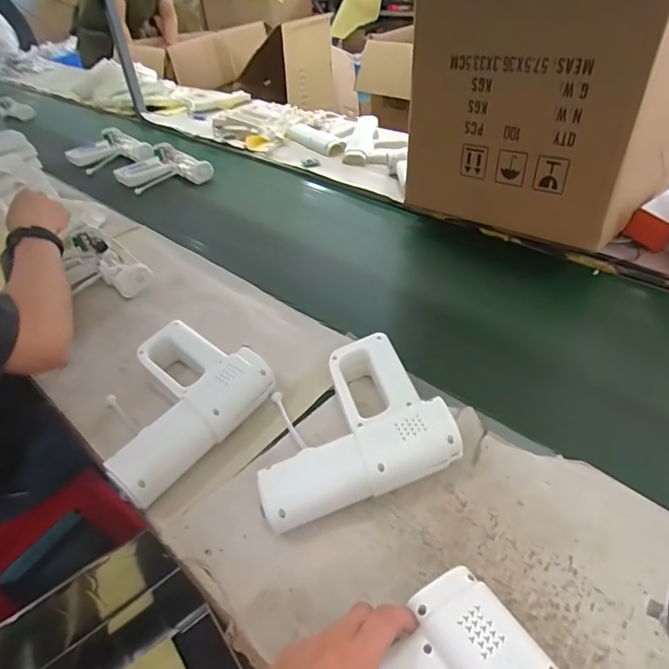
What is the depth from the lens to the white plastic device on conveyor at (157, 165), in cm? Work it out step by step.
Opposite edges: (115, 178), (210, 163)
Real span across the line of sight ≈ 26.1 cm
Span in pixels = √((210 − 115)² + (178 − 163)²) = 96 px
Focal length ≈ 460 px
Distance from the camera = focal length × real span ÷ span in pixels = 460 × 26.1 ÷ 96 = 125.1 cm
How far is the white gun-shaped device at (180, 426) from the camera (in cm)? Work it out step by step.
Opposite edges: (111, 479), (253, 351)
Real span across the line of sight ≈ 24.1 cm
Span in pixels = √((253 − 111)² + (479 − 351)²) = 191 px
Distance from the camera = focal length × real span ÷ span in pixels = 460 × 24.1 ÷ 191 = 58.0 cm
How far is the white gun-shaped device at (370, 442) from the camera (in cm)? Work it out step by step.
Opposite edges: (258, 487), (448, 407)
Real span across the line of sight ≈ 23.6 cm
Span in pixels = √((448 − 258)² + (487 − 407)²) = 206 px
Distance from the camera = focal length × real span ÷ span in pixels = 460 × 23.6 ÷ 206 = 52.7 cm
